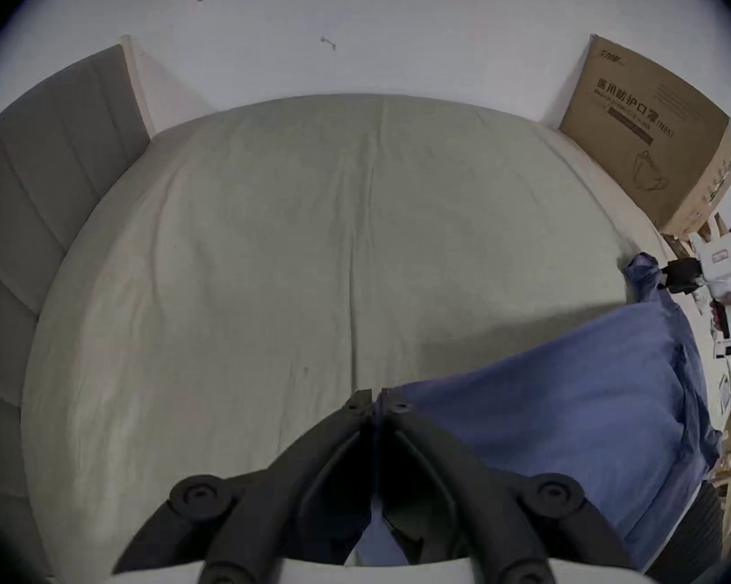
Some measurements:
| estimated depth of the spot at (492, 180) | 35.7 centimetres |
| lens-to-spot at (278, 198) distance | 30.4 centimetres |
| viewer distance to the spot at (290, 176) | 33.3 centimetres |
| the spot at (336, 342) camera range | 20.5 centimetres |
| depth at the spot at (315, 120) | 46.0 centimetres |
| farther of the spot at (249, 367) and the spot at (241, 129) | the spot at (241, 129) |
